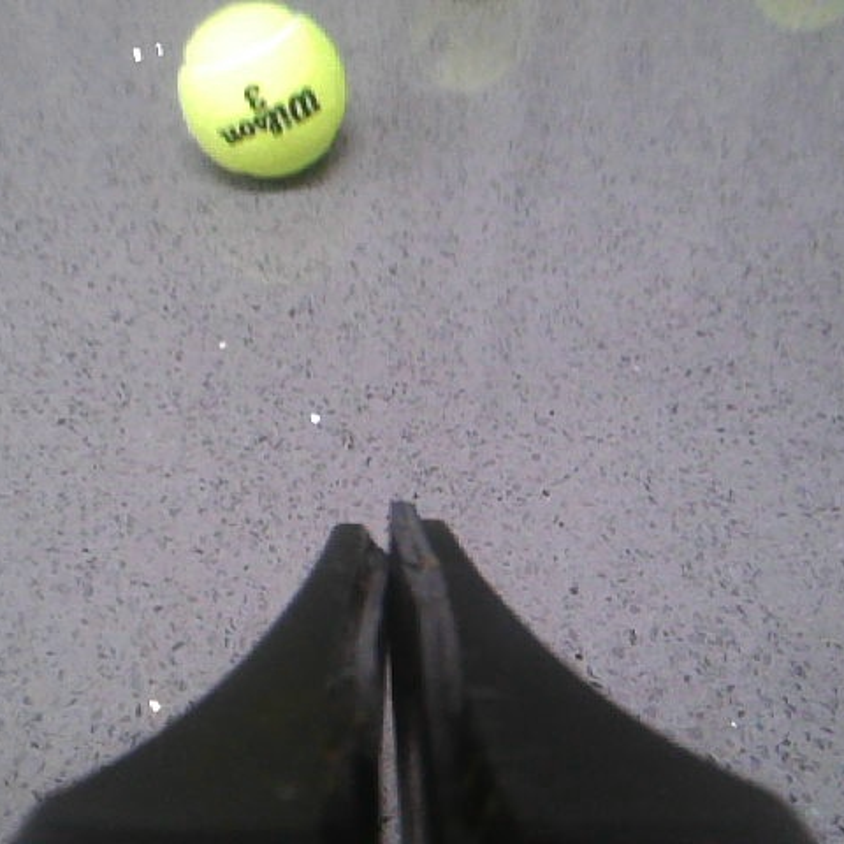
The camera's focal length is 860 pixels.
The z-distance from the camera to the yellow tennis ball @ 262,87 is 32.8 centimetres.
